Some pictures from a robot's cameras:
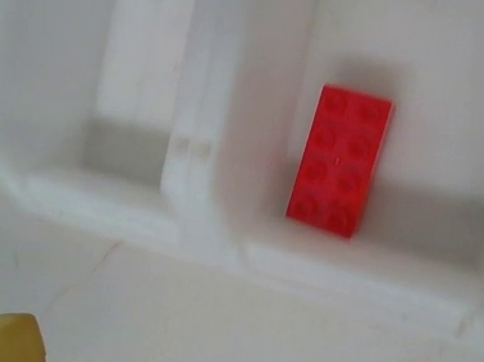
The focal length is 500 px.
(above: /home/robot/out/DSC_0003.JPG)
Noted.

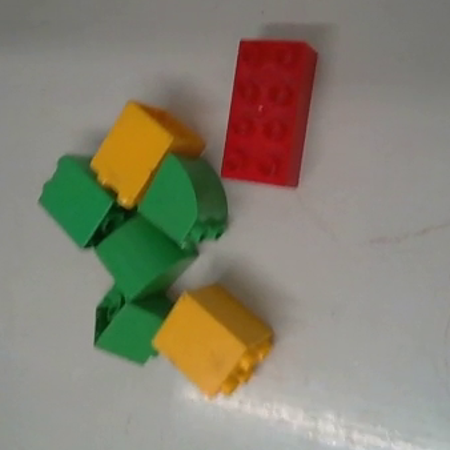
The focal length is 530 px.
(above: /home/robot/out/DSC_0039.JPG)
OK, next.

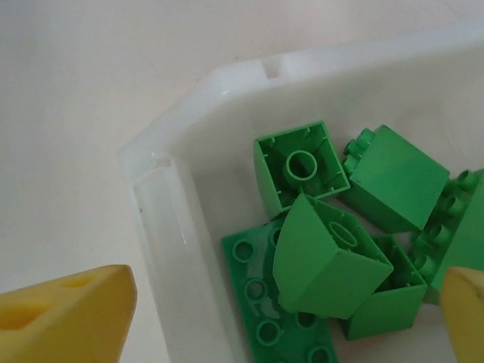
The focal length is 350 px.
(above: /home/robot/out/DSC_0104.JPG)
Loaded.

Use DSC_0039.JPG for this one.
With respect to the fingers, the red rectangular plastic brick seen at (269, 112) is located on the right.
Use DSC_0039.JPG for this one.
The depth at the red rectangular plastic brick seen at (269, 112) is 22.9 cm.
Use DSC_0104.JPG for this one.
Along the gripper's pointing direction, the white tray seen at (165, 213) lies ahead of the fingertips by 3.2 cm.
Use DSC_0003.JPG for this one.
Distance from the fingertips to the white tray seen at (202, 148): 10.3 cm.
